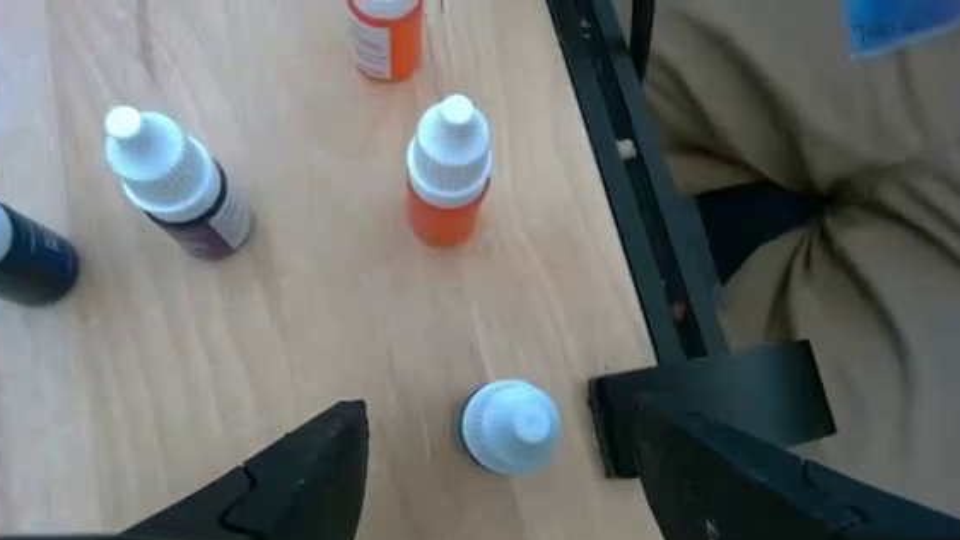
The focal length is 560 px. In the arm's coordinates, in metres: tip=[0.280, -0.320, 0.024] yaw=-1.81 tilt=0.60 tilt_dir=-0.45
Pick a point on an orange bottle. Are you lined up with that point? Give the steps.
Orange bottle: pixel (450, 168)
Spot straight below the gripper: (496, 410)
Error right in the picture ≈ -0.010 m
Error up in the picture ≈ 0.046 m
Picture right, in the arm's axes = (cos(yaw), sin(yaw)) = (cos(-1.81), sin(-1.81)) = (-0.237, -0.972)
Picture up, in the arm's axes = (-sin(yaw), cos(yaw)) = (0.972, -0.237)
Move = error right · picture right + error up · picture up = -0.010 · (-0.237, -0.972) + 0.046 · (0.972, -0.237) = (0.047, -0.001) m
Goal = tip + move = (0.280, -0.320) + (0.047, -0.001) = (0.327, -0.321) m
Distance to move = √(0.047² + (-0.001)²) = 0.047 m
Lined up (within 0.02 m)? 0.047 ≥ 0.02, so no
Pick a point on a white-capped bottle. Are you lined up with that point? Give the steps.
White-capped bottle: pixel (509, 426)
Spot straight below the gripper: (496, 410)
Error right in the picture ≈ -0.001 m
Error up in the picture ≈ -0.003 m
Picture right, in the arm's axes = (cos(yaw), sin(yaw)) = (cos(-1.81), sin(-1.81)) = (-0.237, -0.972)
Picture up, in the arm's axes = (-sin(yaw), cos(yaw)) = (0.972, -0.237)
Move = error right · picture right + error up · picture up = -0.001 · (-0.237, -0.972) + (-0.003) · (0.972, -0.237) = (-0.003, 0.002) m
Goal = tip + move = (0.280, -0.320) + (-0.003, 0.002) = (0.277, -0.318) m
Distance to move = √((-0.003)² + 0.002²) = 0.004 m
Lined up (within 0.02 m)? 0.004 < 0.02, so yes
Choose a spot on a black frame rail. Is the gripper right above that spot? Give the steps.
Black frame rail: pixel (631, 188)
Spot straight below the gripper: (496, 410)
Error right in the picture ≈ 0.045 m
Error up in the picture ≈ 0.063 m
Picture right, in the arm's axes = (cos(yaw), sin(yaw)) = (cos(-1.81), sin(-1.81)) = (-0.237, -0.972)
Picture up, in the arm's axes = (-sin(yaw), cos(yaw)) = (0.972, -0.237)
Move = error right · picture right + error up · picture up = 0.045 · (-0.237, -0.972) + 0.063 · (0.972, -0.237) = (0.051, -0.059) m
Goal = tip + move = (0.280, -0.320) + (0.051, -0.059) = (0.331, -0.379) m
Distance to move = √(0.051² + (-0.059)²) = 0.078 m
Lined up (within 0.02 m)? 0.078 ≥ 0.02, so no
